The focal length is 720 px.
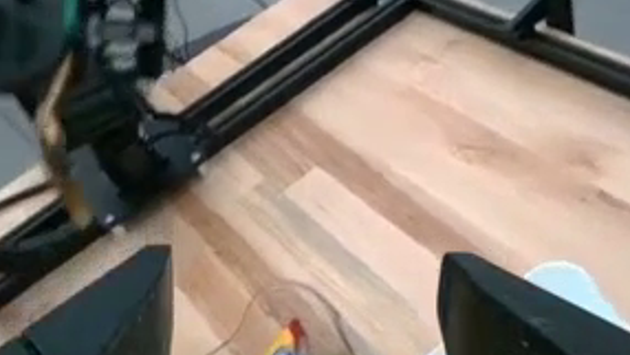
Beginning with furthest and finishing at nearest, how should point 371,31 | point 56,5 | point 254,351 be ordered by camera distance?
1. point 371,31
2. point 254,351
3. point 56,5

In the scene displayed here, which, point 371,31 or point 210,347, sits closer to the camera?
point 210,347

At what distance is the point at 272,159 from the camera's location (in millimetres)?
728

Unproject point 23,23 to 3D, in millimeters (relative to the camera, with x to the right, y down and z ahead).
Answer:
(-130, -69, 305)

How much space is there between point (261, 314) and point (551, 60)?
0.366m

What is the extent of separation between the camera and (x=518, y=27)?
0.721 m

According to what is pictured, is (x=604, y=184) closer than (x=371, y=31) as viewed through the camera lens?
Yes

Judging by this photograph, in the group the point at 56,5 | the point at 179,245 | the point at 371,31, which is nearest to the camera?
the point at 56,5

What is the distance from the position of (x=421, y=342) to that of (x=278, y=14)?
19.76 inches

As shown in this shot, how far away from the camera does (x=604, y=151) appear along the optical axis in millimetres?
618

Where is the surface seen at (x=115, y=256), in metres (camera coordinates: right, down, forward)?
(-0.197, 0.078, 0.691)

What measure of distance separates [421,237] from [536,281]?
0.513 feet

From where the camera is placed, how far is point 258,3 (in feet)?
8.736

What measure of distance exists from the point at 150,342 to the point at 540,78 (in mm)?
664

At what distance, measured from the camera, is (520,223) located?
0.590 m

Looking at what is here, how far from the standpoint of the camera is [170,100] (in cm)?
84.4

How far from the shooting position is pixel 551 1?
28.47 inches

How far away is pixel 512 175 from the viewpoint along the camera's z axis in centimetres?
62.7

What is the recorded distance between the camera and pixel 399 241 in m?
0.612

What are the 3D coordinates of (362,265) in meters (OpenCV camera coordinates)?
(0.037, 0.073, 0.605)

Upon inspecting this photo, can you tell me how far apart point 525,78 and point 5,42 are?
1.712 feet

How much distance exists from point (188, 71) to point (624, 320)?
0.564 metres

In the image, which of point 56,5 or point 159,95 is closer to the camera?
point 56,5
